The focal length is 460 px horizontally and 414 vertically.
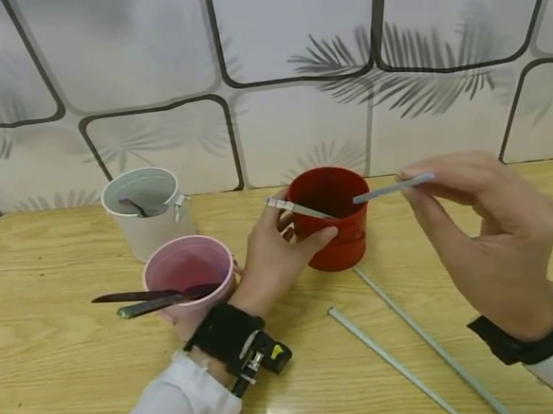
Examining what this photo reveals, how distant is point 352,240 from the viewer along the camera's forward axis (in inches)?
21.00

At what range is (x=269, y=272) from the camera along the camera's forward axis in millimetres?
457

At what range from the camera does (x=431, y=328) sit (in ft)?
1.72

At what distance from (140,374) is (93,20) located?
1.415 ft

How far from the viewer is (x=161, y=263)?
19.50 inches

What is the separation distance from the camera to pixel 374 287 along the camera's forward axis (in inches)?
22.19

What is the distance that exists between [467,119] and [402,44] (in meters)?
0.16

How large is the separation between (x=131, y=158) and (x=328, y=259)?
12.26 inches

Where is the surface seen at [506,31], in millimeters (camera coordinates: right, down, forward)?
(279, -236, 538)

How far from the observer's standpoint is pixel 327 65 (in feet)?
1.83

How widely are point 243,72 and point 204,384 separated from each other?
1.267 ft

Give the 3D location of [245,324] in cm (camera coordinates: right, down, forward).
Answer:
(-2.8, 12.0, 43.2)

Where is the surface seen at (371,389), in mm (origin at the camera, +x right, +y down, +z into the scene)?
(96, 204, 483)

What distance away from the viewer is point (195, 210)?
0.68m

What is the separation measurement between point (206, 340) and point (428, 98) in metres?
0.43

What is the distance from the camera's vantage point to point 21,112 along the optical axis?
1.772ft

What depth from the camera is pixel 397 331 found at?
0.52 meters
